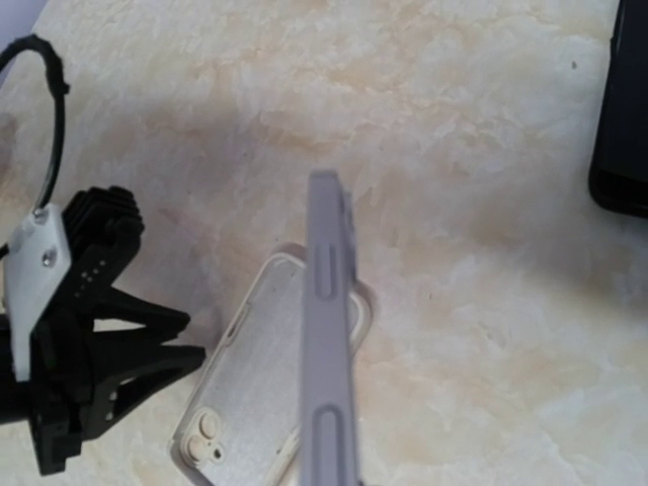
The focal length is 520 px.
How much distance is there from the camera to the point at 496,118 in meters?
0.271

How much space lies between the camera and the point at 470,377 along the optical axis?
24.3cm

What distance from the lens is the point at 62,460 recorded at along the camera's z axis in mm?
235

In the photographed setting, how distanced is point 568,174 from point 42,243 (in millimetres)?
248

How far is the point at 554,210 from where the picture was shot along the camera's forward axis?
24.4 cm

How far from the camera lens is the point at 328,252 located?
10.2cm

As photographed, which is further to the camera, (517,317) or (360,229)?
(360,229)

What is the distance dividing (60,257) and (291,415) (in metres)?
0.158

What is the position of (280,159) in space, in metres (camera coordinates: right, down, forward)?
(-0.025, -0.055, 0.335)

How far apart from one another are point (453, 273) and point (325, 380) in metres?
0.199

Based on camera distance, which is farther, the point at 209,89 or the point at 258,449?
the point at 209,89

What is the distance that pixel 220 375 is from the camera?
31.4 centimetres

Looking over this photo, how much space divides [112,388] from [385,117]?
0.215 meters

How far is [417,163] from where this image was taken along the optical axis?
0.944 feet

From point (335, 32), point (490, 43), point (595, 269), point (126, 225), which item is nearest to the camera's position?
point (126, 225)

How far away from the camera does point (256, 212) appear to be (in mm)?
334

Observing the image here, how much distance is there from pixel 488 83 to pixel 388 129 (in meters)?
0.064

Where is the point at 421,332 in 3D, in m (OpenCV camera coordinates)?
(0.053, 0.046, 0.261)

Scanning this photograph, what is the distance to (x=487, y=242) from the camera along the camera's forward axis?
0.257 meters

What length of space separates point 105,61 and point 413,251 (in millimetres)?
384

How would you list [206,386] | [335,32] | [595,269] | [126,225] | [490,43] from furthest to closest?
[335,32]
[206,386]
[490,43]
[595,269]
[126,225]

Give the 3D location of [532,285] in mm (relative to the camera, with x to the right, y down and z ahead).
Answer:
(104, 20, 241)

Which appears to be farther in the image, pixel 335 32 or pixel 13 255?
pixel 335 32
